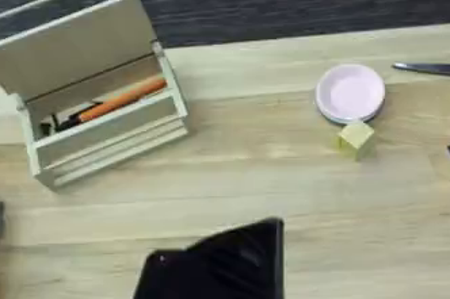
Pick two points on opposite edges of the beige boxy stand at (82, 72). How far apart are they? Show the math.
Actual span: about 18.0 cm
Edge pixels: (18, 99), (156, 43)
Span in the image = sqrt((156 - 18)^2 + (99 - 43)^2) = 149 px
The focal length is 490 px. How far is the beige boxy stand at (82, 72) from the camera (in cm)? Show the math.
Depth = focal length * actual span / span in the image = 490 * 18.0 / 149 = 59.2 cm
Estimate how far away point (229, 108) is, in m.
0.618
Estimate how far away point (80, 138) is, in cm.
58.8
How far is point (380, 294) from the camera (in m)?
0.495
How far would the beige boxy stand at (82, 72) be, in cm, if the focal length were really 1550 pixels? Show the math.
Depth = focal length * actual span / span in the image = 1550 * 18.0 / 149 = 187.2 cm
